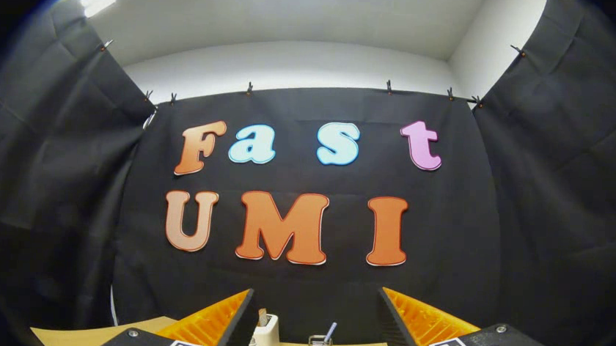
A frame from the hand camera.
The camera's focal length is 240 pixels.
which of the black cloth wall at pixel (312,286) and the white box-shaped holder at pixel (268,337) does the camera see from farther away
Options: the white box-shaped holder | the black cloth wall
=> the black cloth wall
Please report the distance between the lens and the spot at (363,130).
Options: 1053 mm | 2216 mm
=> 1053 mm
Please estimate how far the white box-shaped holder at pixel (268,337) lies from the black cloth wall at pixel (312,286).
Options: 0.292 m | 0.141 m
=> 0.292 m
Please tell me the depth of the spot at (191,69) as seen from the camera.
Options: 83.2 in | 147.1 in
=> 83.2 in
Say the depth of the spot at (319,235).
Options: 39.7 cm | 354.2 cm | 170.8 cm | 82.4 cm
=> 82.4 cm
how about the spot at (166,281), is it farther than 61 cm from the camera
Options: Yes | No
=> Yes
